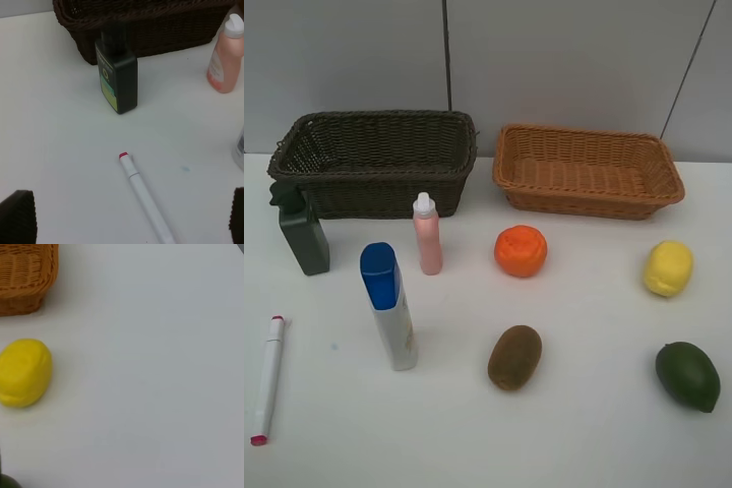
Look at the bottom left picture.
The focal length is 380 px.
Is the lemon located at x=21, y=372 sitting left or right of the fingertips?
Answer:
Left.
